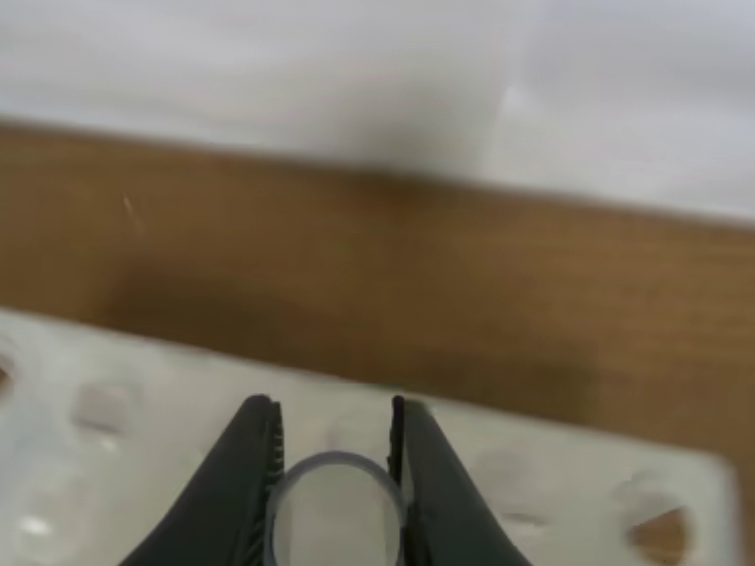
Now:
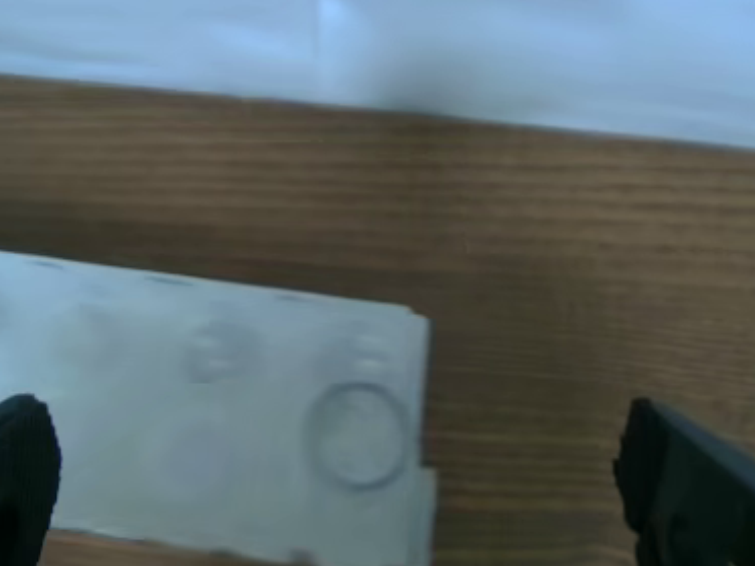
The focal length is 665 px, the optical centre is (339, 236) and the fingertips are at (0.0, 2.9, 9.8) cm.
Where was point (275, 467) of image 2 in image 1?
out of view
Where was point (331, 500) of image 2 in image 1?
out of view
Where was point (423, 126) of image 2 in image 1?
[588, 211]
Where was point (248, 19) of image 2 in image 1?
[428, 99]
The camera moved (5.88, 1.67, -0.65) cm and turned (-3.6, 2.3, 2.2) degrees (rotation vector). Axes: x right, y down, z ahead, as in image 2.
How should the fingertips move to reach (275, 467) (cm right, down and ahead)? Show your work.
Match in image 1: out of view, so can't triangulate
Depth ≈ 14.1 cm
Right of the camera = (x - centre x) * depth / focal length = (275 - 339) * 14.1 / 665 = -1.4 cm
Down from the camera = (y - centre y) * depth / focal length = (467 - 236) * 14.1 / 665 = 4.9 cm
From the fingertips = (right, down, depth) - fingertips = (-1.4, 4.9, 14.1) - (0.0, 2.9, 9.8) = (-1.4, 2.0, 4.3) cm
Between the fingers? no
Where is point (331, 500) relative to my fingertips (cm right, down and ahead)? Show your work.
Match in image 1: out of view, so can't triangulate
Depth ≈ 13.7 cm
Right of the camera = (x - centre x) * depth / focal length = (331 - 339) * 13.7 / 665 = -0.2 cm
Down from the camera = (y - centre y) * depth / focal length = (500 - 236) * 13.7 / 665 = 5.4 cm
From the fingertips = (right, down, depth) - fingertips = (-0.2, 5.4, 13.7) - (0.0, 2.9, 9.8) = (-0.2, 2.5, 3.9) cm
Between the fingers? no
